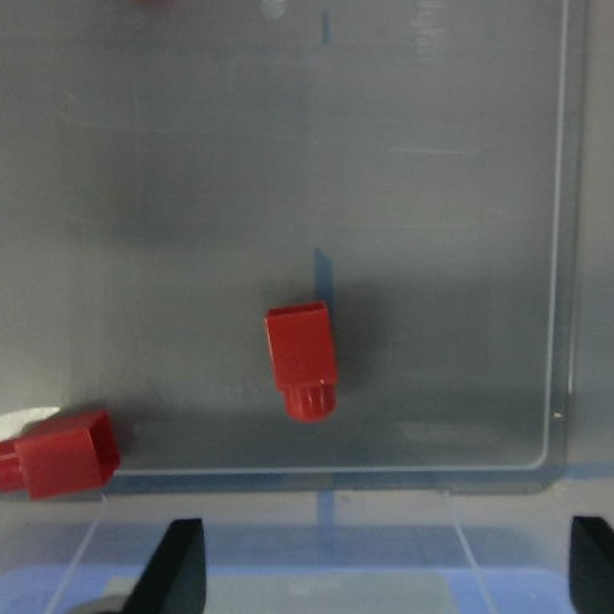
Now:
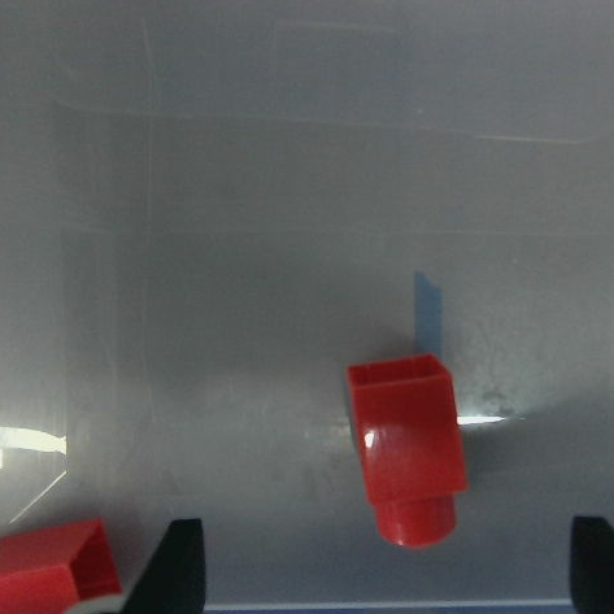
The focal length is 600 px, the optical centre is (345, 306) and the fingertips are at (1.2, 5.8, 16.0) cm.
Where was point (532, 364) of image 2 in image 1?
[391, 309]
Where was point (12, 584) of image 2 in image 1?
[53, 441]
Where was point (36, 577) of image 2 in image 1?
[69, 436]
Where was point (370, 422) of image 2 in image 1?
[277, 339]
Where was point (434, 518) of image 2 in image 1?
[321, 401]
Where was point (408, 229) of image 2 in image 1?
[309, 221]
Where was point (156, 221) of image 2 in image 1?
[141, 213]
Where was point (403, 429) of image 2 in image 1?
[298, 343]
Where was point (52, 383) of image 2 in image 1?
[71, 326]
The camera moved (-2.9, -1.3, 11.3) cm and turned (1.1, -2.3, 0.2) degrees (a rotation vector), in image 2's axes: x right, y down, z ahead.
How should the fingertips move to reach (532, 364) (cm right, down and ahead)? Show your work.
In image 1: (391, 309)
Lens distortion: small
With the camera's turn undone = (391, 309) rotated by (-1.1, 2.3, -0.2) degrees = (415, 320)
Parallax in x = 415 - 532 = -117 px
Pixels from centre = 415 - 345 = 70 px
Depth = (focal length * move right - pixels from centre * move ahead) / parallax = (600 * (-2.9) - 70 * 11.3) / (-117) = (-1740 - 791) / (-117) = -2531 / (-117) = 21.6 cm
Right of the camera = (x - centre x) * depth / focal length = (532 - 345) * 21.6 / 600 = 6.7 cm
Down from the camera = (y - centre y) * depth / focal length = (364 - 306) * 21.6 / 600 = 2.1 cm
Offset = (right, down, depth) - fingertips = (6.7, 2.1, 21.6) - (1.2, 5.8, 16.0) = (5.5, -3.7, 5.6) cm
Would the fingertips close on that exact spot? no
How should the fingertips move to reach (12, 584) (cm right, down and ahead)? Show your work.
In image 1: (53, 441)
Lens distortion: small
With the camera's turn undone = (53, 441) rotated by (-1.1, 2.3, -0.2) degrees = (81, 452)
Parallax in y = 452 - 584 = -132 px
Pixels from centre = 452 - 306 = 146 px
Depth = (focal length * move down - pixels from centre * move ahead) / parallax = (600 * (-1.3) - 146 * 11.3) / (-132) = (-780 - 1649.8) / (-132) = -2429.8 / (-132) = 18.4 cm
Right of the camera = (x - centre x) * depth / focal length = (12 - 345) * 18.4 / 600 = -10.2 cm
Down from the camera = (y - centre y) * depth / focal length = (584 - 306) * 18.4 / 600 = 8.5 cm
Offset = (right, down, depth) - fingertips = (-10.2, 8.5, 18.4) - (1.2, 5.8, 16.0) = (-11.4, 2.7, 2.4) cm
Would the fingertips close on that exact spot? no
